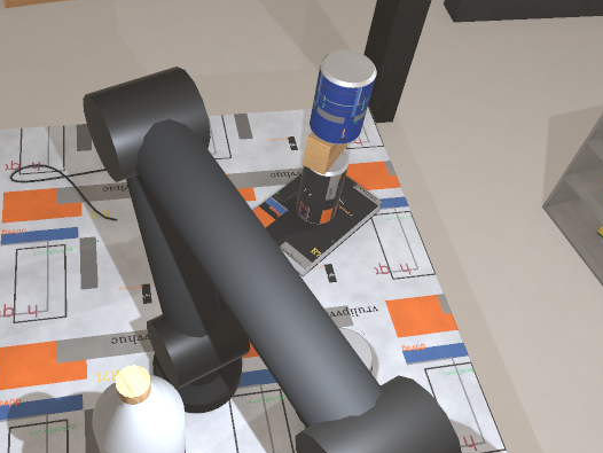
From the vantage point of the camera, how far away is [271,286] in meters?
0.57

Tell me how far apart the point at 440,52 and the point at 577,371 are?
4.735 ft

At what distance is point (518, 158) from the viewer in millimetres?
2494

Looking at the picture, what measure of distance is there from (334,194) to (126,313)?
357 millimetres

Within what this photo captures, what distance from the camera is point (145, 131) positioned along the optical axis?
641 millimetres

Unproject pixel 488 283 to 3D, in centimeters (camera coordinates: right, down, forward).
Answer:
(58.3, 17.9, 212.8)

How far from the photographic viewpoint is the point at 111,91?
0.65 metres

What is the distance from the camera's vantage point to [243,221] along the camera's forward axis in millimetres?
605

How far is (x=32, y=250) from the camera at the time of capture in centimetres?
101.0

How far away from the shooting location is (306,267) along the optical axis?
1035 mm

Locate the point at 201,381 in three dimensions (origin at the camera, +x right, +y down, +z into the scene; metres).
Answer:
(-0.130, 0.201, 0.866)

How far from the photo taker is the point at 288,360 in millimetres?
554

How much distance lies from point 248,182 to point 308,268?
20.2cm

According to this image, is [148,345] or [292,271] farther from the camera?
[148,345]

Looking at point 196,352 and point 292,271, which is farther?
point 196,352

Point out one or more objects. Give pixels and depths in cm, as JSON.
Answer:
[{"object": "can", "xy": [321, 192], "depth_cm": 101.7}, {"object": "bottle", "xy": [142, 445], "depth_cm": 60.7}]

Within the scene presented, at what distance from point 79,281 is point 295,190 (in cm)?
37.5
